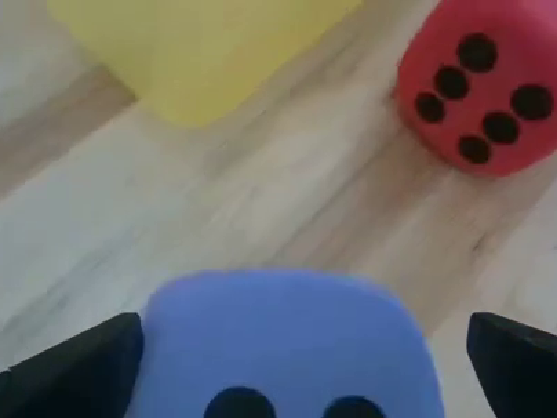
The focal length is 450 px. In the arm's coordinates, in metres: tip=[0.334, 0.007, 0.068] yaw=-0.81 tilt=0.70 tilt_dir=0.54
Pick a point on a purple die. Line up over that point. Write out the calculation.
Purple die: at (281, 380)
Going straight down, the gripper lands at: (301, 336)
Offset right in the picture ≈ -0.005 m
Offset up in the picture ≈ -0.011 m
Picture right, in the arm's axes = (cos(yaw), sin(yaw)) = (cos(-0.81), sin(-0.81)) = (0.689, -0.724)
Picture up, in the arm's axes = (-sin(yaw), cos(yaw)) = (0.724, 0.689)
Move = offset right × picture right + offset up × picture up = -0.005 × (0.689, -0.724) + (-0.011) × (0.724, 0.689) = (-0.011, -0.004) m
New position = tip + move = (0.334, 0.007) + (-0.011, -0.004) = (0.323, 0.003) m
Length of the move = √((-0.011)² + (-0.004)²) = 0.012 m
Lined up before moving (within 0.02 m)? 0.012 < 0.02, so yes
